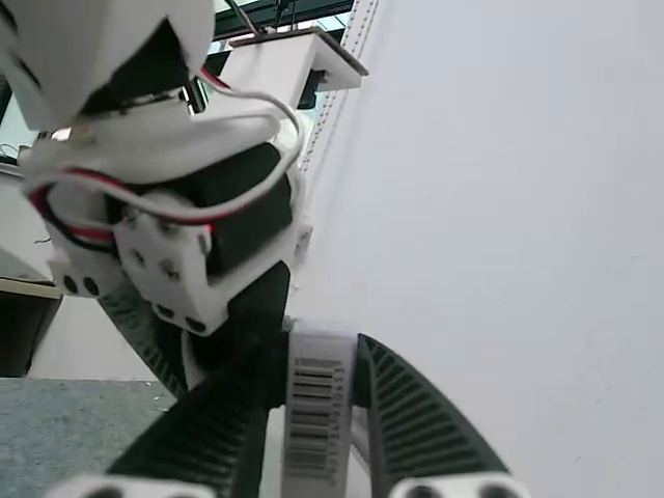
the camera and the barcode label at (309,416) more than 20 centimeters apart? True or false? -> false
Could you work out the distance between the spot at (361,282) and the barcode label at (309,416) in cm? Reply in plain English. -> It comes to 40.4 centimeters.
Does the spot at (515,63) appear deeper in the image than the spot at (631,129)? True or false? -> true
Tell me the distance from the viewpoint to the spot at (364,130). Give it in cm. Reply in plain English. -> 57.9 centimeters from the camera.
